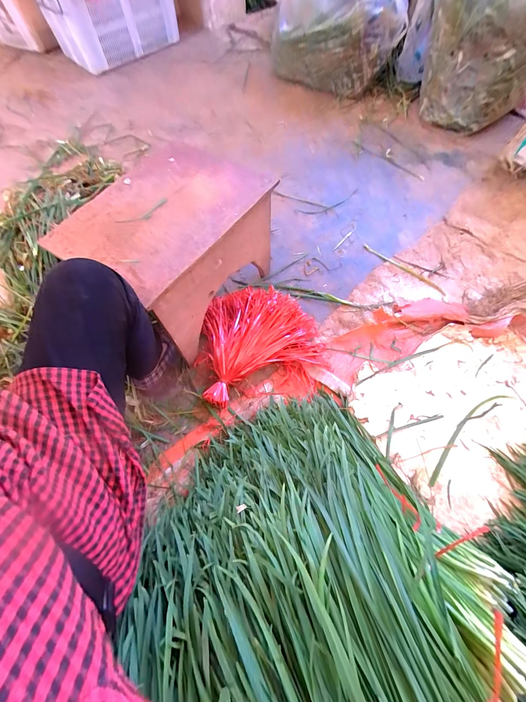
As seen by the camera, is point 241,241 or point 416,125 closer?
point 241,241

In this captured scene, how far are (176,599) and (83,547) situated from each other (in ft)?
0.645

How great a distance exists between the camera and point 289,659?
31.6 cm

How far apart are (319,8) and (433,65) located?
0.578 meters

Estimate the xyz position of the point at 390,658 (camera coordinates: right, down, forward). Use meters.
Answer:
(0.134, 0.324, 0.299)

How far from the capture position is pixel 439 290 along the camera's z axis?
36.50 inches

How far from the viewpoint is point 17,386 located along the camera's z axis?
36.1 centimetres

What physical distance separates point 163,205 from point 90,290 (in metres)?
0.364

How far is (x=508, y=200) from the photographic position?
1126mm

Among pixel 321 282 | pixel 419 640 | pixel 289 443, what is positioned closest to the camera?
pixel 419 640

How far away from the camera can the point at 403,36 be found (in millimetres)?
1371

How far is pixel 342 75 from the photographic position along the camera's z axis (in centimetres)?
140.4

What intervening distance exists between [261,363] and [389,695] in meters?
0.595

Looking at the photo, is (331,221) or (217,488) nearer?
(217,488)

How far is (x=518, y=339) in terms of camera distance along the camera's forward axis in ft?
2.731

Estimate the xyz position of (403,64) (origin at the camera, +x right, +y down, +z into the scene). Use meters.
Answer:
(0.728, -1.481, 1.466)

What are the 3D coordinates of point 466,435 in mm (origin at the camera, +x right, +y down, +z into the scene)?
(512, 213, 713)

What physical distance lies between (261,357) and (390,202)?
0.871m

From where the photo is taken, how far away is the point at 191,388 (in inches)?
31.42

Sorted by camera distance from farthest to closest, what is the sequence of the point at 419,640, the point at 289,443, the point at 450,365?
the point at 450,365
the point at 289,443
the point at 419,640

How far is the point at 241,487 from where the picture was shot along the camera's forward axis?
471mm

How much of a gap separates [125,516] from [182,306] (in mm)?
431

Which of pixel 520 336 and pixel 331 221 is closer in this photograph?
pixel 520 336
